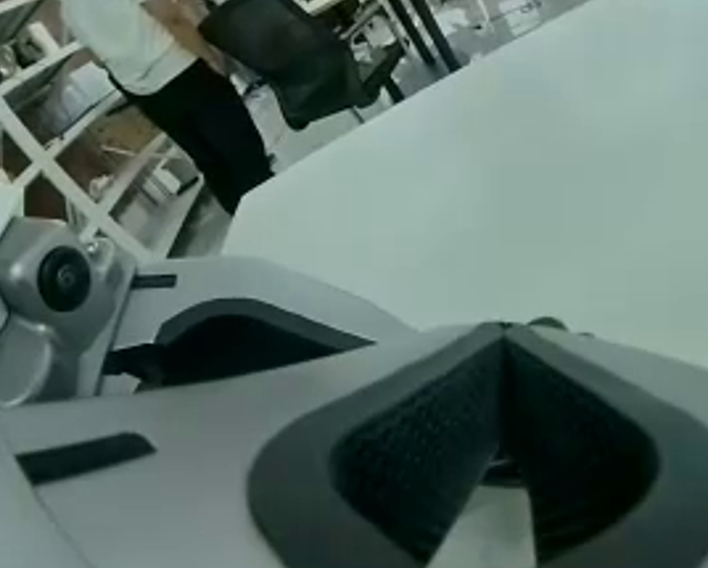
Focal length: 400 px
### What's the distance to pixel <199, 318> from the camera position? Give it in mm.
Around 142 mm

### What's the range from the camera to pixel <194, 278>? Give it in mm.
Around 154 mm

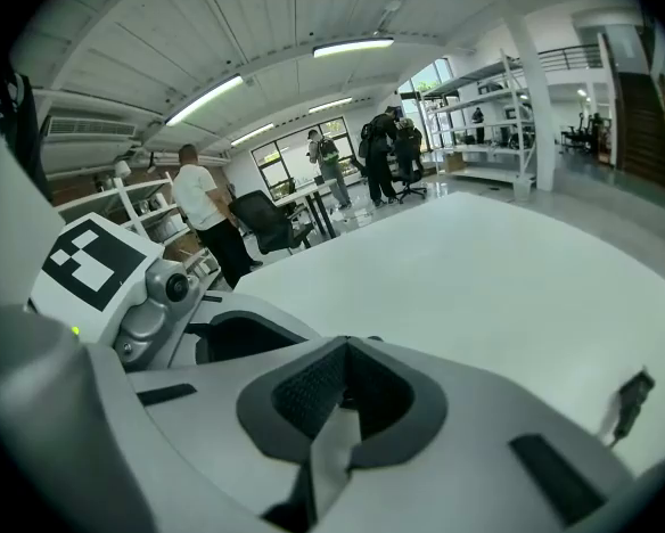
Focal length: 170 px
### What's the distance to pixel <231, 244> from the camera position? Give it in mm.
Around 1573 mm

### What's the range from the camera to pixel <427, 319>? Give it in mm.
Around 154 mm

